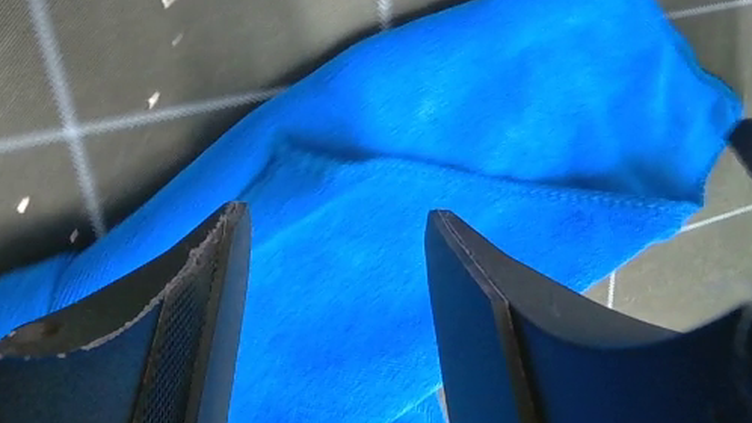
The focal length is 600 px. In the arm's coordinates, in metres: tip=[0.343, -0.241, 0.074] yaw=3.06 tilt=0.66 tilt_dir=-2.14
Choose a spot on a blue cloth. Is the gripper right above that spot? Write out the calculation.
Blue cloth: pixel (545, 109)
Going straight down, the gripper lands at: (294, 166)
Error right in the image ≈ 0.104 m
Error up in the image ≈ 0.005 m
Image right, in the arm's axes = (cos(yaw), sin(yaw)) = (cos(3.06), sin(3.06)) = (-0.997, 0.082)
Image up, in the arm's axes = (-sin(yaw), cos(yaw)) = (-0.082, -0.997)
Move = error right * image right + error up * image up = 0.104 * (-0.997, 0.082) + 0.005 * (-0.082, -0.997) = (-0.104, 0.004) m
Target = tip + move = (0.343, -0.241) + (-0.104, 0.004) = (0.239, -0.237) m
Length of the move = sqrt((-0.104)^2 + 0.004^2) = 0.104 m
Lined up (within 0.02 m)? 0.104 >= 0.02, so no
